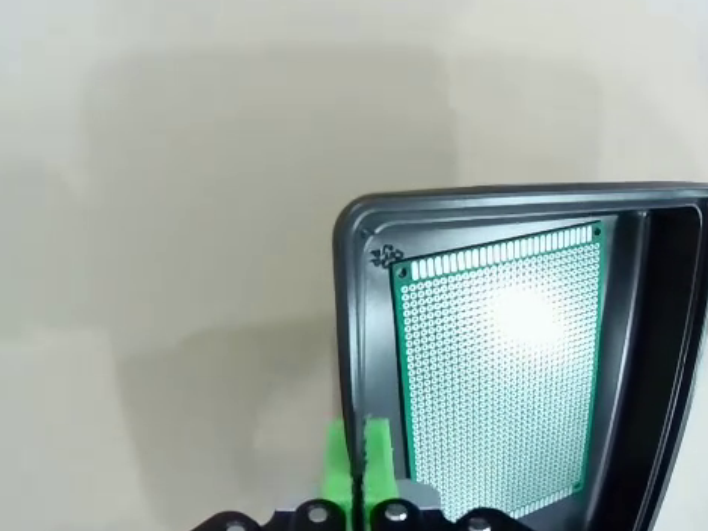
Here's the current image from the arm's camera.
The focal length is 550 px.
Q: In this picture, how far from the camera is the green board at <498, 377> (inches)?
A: 6.4
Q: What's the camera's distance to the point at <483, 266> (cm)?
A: 15.0
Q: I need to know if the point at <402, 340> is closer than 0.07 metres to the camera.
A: nope
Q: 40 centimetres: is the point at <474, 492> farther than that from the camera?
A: nope
